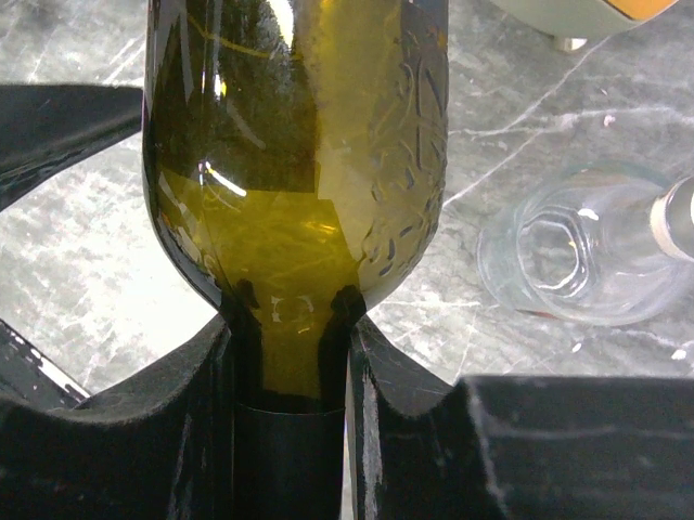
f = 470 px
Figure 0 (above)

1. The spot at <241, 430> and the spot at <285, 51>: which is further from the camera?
spot at <241, 430>
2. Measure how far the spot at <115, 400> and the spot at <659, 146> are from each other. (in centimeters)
44.7
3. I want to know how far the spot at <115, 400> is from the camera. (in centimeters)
7.4
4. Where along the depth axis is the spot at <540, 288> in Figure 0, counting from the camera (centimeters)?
27.0
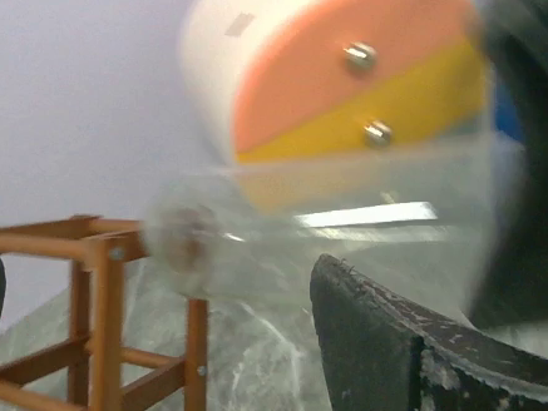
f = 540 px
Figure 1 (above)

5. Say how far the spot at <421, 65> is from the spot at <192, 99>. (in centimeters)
27.3
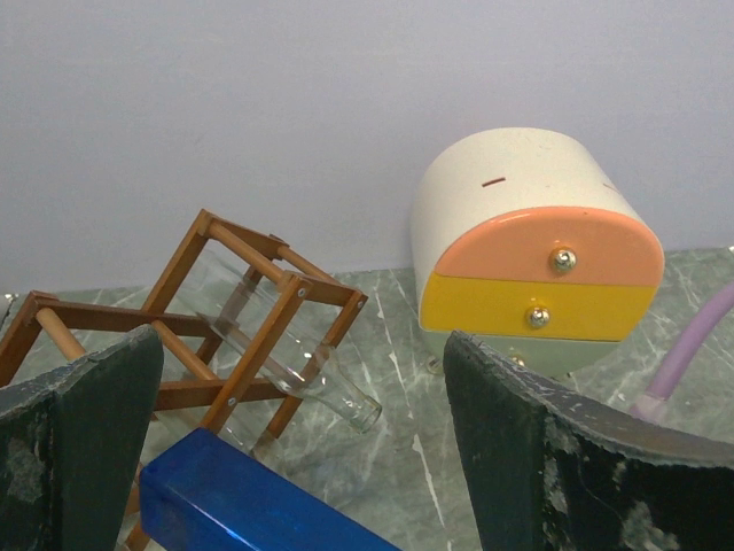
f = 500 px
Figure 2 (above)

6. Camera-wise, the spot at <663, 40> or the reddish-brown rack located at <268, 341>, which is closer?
reddish-brown rack located at <268, 341>
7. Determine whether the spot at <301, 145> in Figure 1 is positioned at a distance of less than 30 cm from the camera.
no
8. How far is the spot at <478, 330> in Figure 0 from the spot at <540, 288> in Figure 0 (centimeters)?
13.1
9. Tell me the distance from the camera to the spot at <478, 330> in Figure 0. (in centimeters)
39.4
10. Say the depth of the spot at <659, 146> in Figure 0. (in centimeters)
39.3
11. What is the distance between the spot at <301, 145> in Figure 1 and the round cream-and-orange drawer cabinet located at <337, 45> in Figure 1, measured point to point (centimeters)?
8.3
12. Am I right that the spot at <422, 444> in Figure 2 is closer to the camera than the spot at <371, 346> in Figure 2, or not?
yes
